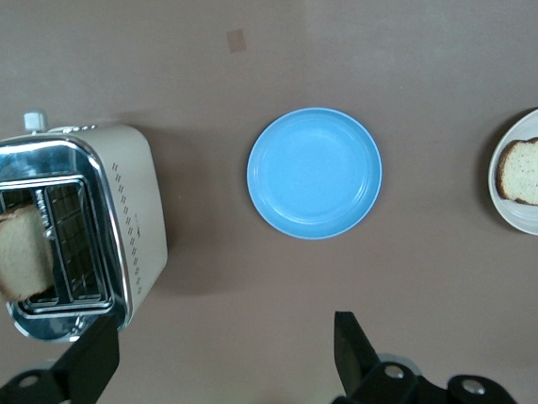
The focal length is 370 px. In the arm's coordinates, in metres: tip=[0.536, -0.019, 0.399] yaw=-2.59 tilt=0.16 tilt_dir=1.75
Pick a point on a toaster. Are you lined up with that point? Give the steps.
Toaster: at (70, 227)
Where the gripper would land: (259, 162)
Error right in the image ~ -0.224 m
Error up in the image ~ -0.053 m
Image right, in the arm's axes = (cos(yaw), sin(yaw)) = (cos(-2.59), sin(-2.59)) = (-0.852, -0.524)
Image up, in the arm's axes = (-sin(yaw), cos(yaw)) = (0.524, -0.852)
Move = error right * image right + error up * image up = -0.224 * (-0.852, -0.524) + (-0.053) * (0.524, -0.852) = (0.163, 0.163) m
New position = tip + move = (0.536, -0.019) + (0.163, 0.163) = (0.699, 0.144) m
Length of the move = sqrt(0.163**2 + 0.163**2) = 0.231 m
Lined up (within 0.02 m)? 0.231 >= 0.02, so no
